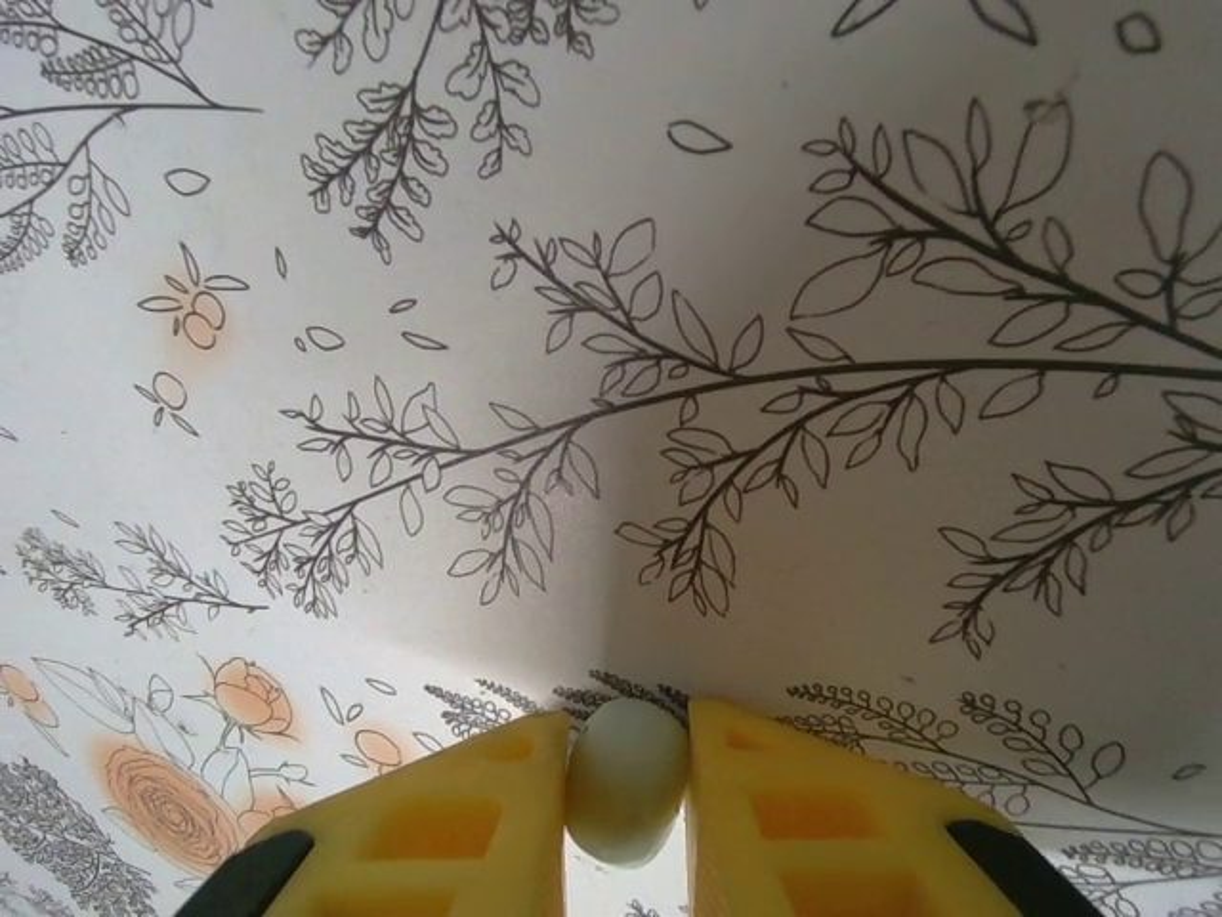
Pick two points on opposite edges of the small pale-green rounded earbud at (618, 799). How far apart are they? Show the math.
Real size ≈ 2.0 cm
Opposite edges: (601, 860), (648, 701)
Size in the image = sqrt((648 - 601)^2 + (860 - 701)^2) = 166 px
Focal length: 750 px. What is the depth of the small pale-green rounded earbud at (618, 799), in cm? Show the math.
Distance from the camera = focal length * real size / size in the image = 750 * 2.0 / 166 = 9.0 cm
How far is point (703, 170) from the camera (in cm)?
6.6
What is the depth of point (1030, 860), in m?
0.057
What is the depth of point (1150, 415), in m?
0.061
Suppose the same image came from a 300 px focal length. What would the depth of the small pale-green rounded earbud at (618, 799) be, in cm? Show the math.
Distance from the camera = focal length * real size / size in the image = 300 * 2.0 / 166 = 3.6 cm
